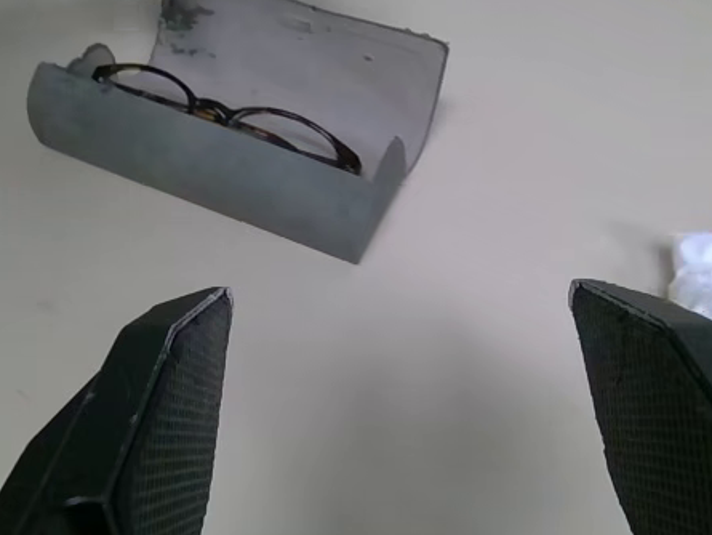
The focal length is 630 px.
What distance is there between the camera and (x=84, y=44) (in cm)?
33.4

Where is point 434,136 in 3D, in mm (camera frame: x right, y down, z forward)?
(38, -63, 305)

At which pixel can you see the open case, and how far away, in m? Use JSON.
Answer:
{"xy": [234, 138], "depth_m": 0.245}

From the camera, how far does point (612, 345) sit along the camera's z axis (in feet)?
0.29

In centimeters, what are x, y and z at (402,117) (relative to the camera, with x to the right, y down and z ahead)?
(2.3, -7.2, 30.4)

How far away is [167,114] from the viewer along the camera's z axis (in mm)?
251

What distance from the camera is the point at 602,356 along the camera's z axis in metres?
0.09

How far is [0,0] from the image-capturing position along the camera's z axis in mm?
356

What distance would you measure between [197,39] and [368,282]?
16.2 centimetres

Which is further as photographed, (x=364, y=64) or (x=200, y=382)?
(x=364, y=64)

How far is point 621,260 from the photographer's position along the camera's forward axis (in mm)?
265

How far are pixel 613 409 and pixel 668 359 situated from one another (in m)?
0.02

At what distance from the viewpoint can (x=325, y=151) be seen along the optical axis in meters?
0.29

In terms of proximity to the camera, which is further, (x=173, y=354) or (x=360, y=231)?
(x=360, y=231)

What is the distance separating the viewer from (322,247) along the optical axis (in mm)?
247

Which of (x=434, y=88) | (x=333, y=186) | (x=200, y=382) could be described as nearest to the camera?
(x=200, y=382)

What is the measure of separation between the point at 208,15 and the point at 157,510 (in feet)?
0.95

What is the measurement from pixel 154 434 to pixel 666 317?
6.2 cm
